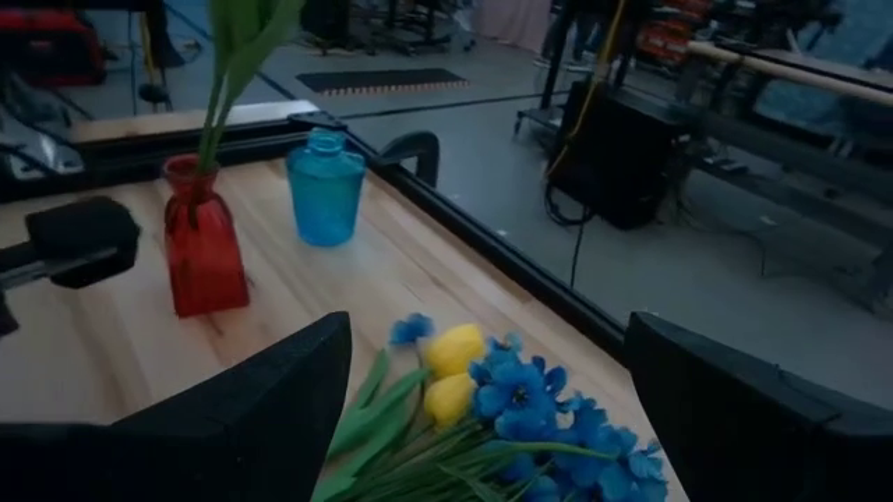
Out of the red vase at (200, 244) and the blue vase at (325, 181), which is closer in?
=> The red vase
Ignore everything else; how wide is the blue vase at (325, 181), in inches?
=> 2.4 inches
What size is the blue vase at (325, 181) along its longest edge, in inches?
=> 4.2 inches
